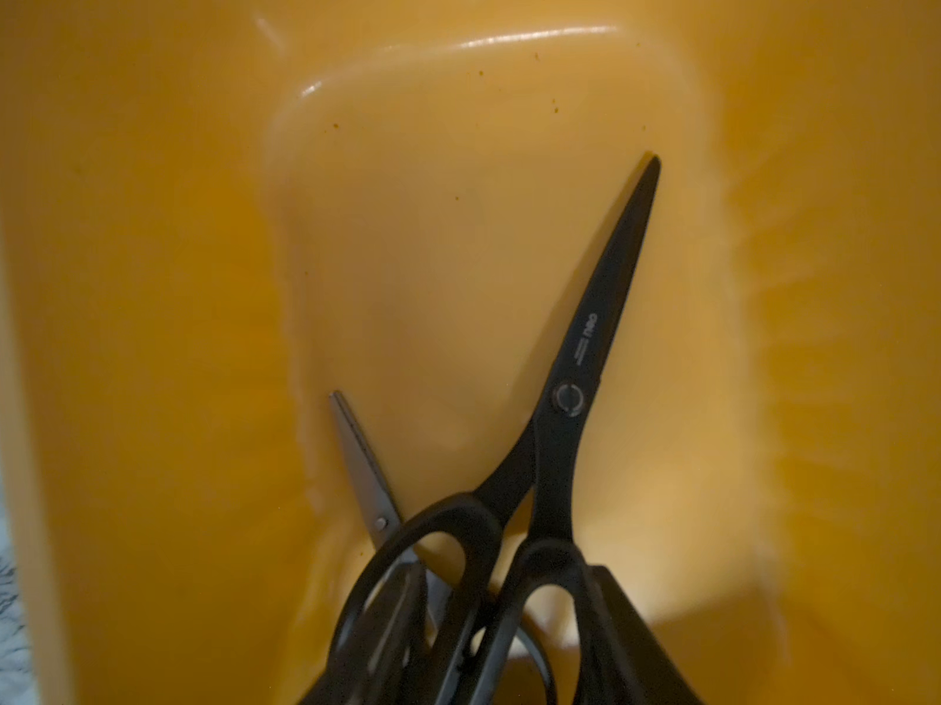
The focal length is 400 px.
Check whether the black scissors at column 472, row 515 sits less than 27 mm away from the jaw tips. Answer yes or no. Yes
